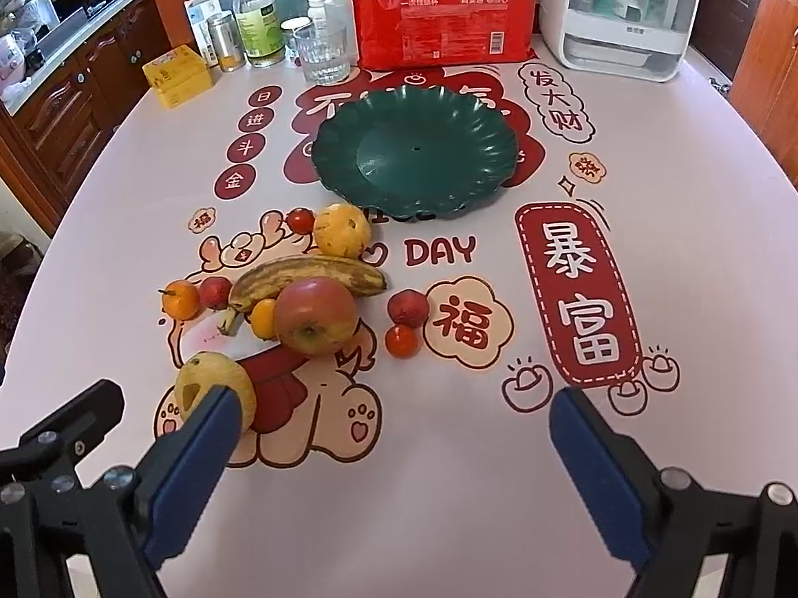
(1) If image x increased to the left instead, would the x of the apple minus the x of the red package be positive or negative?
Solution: positive
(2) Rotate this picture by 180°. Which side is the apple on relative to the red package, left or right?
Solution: right
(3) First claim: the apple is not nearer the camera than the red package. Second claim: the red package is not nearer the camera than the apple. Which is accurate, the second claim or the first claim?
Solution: the second claim
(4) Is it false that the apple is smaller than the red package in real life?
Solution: no
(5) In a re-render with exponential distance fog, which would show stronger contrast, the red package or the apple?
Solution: the apple
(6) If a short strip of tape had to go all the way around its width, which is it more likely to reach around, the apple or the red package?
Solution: the apple
